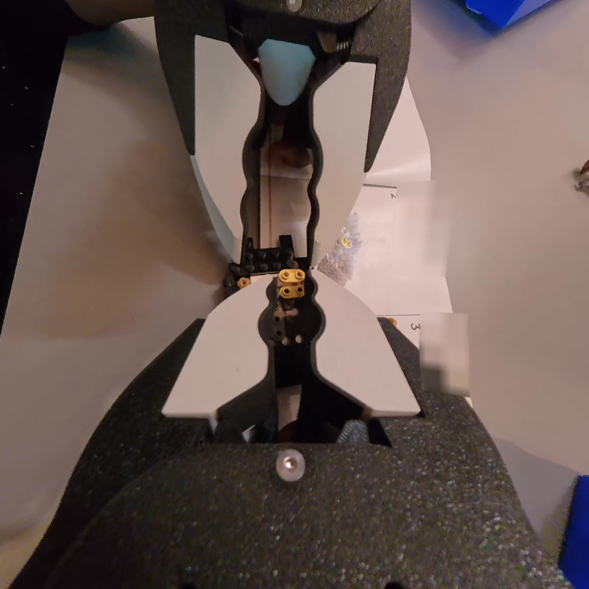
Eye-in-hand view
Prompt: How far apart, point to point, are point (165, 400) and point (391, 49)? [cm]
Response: about 15.2 cm

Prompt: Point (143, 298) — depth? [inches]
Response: about 5.7 in

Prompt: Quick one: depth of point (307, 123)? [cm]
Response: about 11.3 cm

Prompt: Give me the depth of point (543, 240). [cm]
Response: about 19.7 cm

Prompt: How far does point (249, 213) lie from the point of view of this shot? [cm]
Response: about 16.8 cm

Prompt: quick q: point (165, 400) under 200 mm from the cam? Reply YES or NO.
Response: YES

